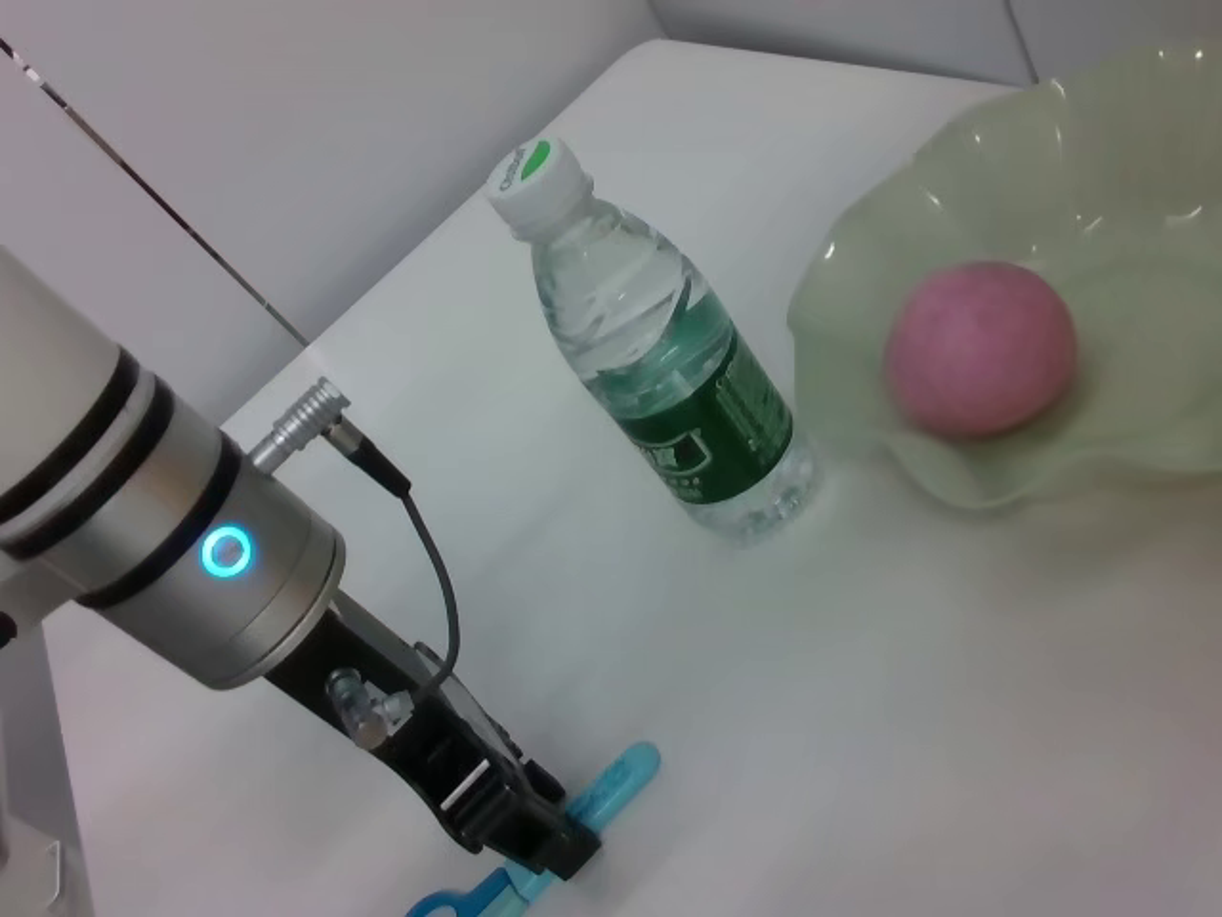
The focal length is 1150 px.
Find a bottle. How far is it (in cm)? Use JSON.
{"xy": [642, 329], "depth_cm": 40.3}
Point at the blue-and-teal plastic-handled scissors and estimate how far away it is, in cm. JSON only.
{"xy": [510, 887], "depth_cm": 41.0}
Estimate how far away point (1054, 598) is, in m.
0.378
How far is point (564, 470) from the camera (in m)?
0.571
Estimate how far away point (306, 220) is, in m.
0.829
